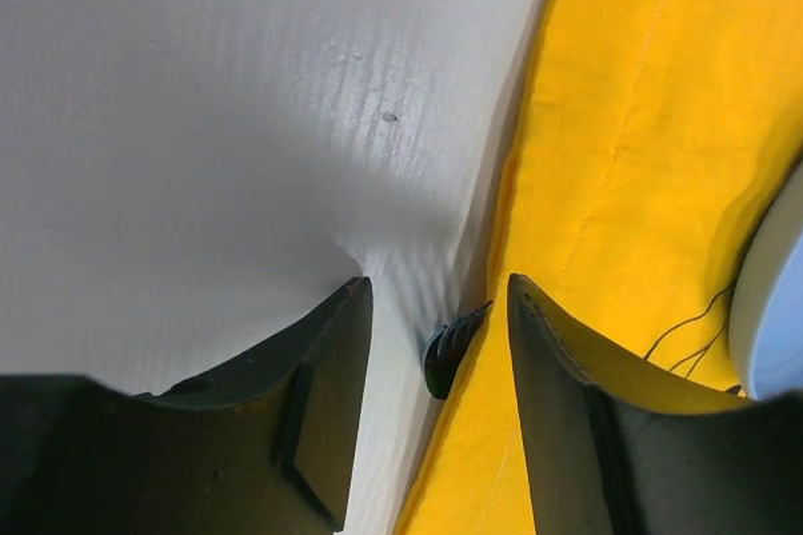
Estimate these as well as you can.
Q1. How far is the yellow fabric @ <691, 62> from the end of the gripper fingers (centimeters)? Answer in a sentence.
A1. Measured from the fingertips, the yellow fabric @ <691, 62> is 11.6 cm away.

